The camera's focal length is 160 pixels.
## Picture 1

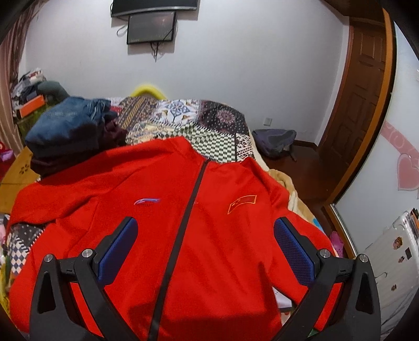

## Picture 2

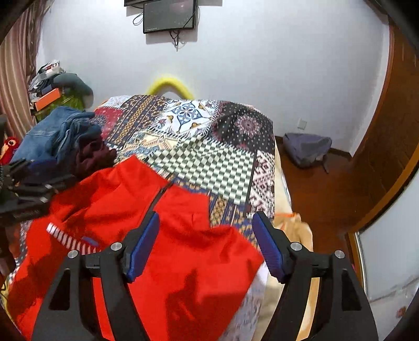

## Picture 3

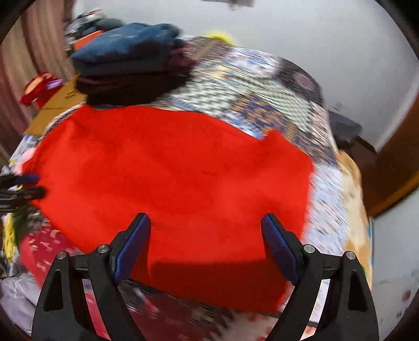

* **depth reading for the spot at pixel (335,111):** 45 inches
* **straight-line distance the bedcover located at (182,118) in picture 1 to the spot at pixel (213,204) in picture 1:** 18 inches
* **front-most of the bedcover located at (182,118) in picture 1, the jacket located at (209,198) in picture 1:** The jacket
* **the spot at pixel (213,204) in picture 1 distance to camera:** 13 inches
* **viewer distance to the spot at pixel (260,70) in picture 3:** 19 inches
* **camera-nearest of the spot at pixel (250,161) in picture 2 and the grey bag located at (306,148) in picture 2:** The spot at pixel (250,161) in picture 2
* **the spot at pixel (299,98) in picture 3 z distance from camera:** 18 inches
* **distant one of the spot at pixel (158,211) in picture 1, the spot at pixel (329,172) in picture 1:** The spot at pixel (329,172) in picture 1
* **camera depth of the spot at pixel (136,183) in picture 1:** 14 inches
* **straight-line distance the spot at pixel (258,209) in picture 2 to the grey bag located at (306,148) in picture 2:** 43 inches
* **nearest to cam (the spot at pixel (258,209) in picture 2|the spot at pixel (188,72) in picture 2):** The spot at pixel (258,209) in picture 2
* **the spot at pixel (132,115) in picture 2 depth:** 22 inches
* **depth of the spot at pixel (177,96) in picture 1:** 54 inches
